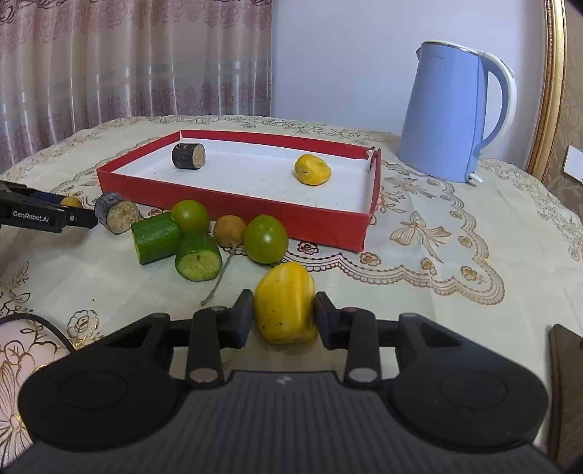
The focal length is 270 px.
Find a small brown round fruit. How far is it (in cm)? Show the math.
Location: (229, 228)
Edge pixels: (225, 247), (232, 215)
Size in the image = √((232 - 225)² + (247 - 215)²) = 33 px
Actual size ≈ 2.7 cm
Depth = focal length × actual size / size in the image = 270 × 2.7 / 33 = 22.1 cm
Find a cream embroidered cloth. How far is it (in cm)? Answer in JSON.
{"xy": [486, 259], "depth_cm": 21.8}
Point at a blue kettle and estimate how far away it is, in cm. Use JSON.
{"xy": [442, 143], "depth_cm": 37.1}
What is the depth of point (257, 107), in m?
1.37
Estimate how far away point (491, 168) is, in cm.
48.3
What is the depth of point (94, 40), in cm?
65.0
